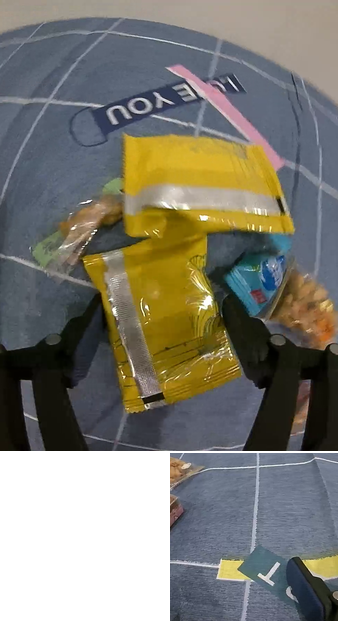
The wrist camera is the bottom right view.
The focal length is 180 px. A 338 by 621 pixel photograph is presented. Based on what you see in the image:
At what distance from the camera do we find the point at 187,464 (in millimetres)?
207

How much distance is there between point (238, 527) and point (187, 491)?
88 mm

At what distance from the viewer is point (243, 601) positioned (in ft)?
0.389

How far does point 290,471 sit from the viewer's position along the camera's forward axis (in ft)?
0.612

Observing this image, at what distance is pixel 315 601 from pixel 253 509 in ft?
0.353

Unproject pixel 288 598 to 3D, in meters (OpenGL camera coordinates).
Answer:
(0.025, -0.043, -0.116)

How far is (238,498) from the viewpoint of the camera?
17.4cm

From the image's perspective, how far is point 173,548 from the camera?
0.151 meters

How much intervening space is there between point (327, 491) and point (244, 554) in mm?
103

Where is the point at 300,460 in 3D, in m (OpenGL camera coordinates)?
(0.059, 0.090, -0.195)

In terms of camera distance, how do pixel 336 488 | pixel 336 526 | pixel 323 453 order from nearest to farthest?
pixel 336 526
pixel 336 488
pixel 323 453

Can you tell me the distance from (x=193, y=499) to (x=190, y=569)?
8.4 cm

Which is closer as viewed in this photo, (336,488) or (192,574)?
(192,574)

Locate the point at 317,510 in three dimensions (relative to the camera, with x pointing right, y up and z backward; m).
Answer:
(0.059, 0.023, -0.153)

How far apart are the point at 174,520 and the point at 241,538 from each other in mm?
73

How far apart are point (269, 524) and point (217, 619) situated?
87 millimetres

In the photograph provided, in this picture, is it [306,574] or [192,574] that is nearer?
[306,574]

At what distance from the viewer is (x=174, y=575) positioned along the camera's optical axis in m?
0.136

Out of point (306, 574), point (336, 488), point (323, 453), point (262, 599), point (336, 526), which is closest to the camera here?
point (306, 574)

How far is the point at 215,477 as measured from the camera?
19.9 cm

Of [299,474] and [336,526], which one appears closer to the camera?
[336,526]

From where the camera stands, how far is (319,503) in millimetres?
157

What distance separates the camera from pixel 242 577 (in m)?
0.129
